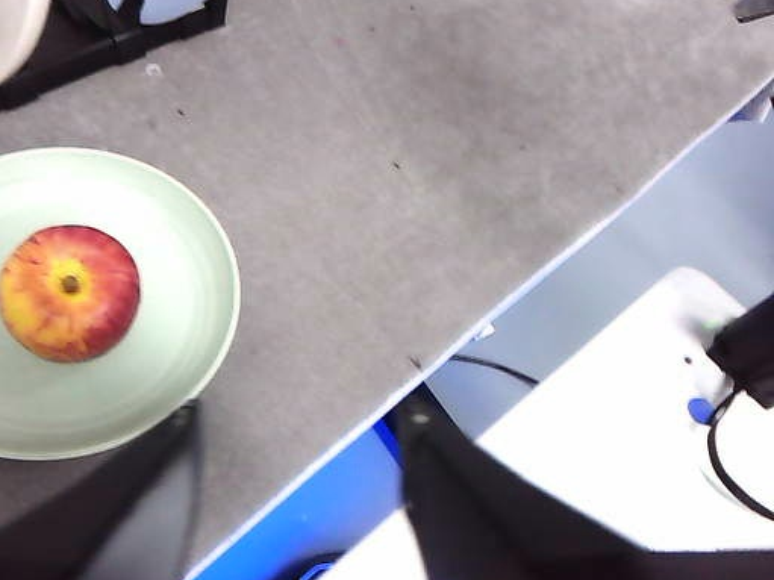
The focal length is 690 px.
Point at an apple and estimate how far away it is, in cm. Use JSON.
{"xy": [68, 290], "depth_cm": 34.2}
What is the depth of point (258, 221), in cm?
46.9
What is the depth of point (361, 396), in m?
0.419
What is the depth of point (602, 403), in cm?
45.4
